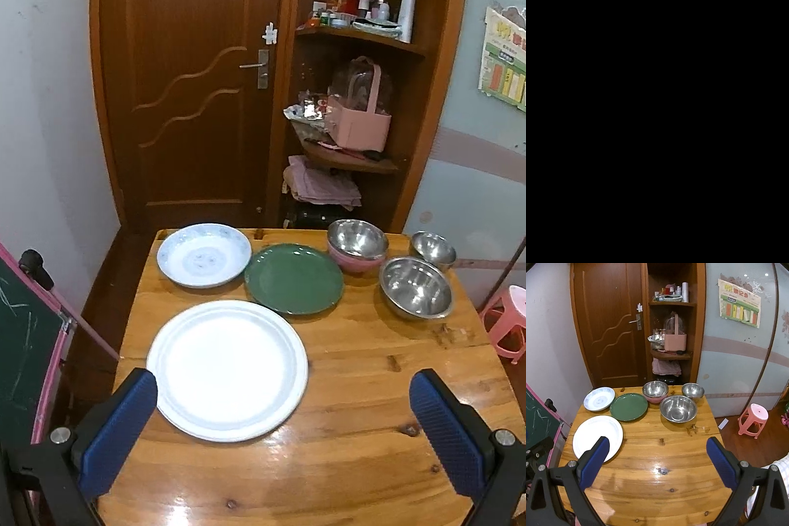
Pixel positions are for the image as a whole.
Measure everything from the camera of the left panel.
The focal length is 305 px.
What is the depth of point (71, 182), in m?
1.007
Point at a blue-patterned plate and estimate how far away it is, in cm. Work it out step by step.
Location: (204, 255)
Opposite edges: (156, 255), (251, 255)
Apparent span = 251 - 156 = 95 px
Physical span ≈ 18.3 cm
Distance from the camera = focal length × physical span / apparent span = 305 × 18.3 / 95 = 58.8 cm
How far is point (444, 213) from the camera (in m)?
0.977
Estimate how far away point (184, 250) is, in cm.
58.6
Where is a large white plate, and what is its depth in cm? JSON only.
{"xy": [227, 369], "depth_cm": 42.6}
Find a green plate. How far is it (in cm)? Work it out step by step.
Location: (294, 278)
Opposite edges: (244, 279), (343, 279)
Apparent span = 343 - 244 = 99 px
Physical span ≈ 17.9 cm
Distance from the camera = focal length × physical span / apparent span = 305 × 17.9 / 99 = 55.1 cm
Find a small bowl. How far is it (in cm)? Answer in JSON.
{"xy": [432, 249], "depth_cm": 60.7}
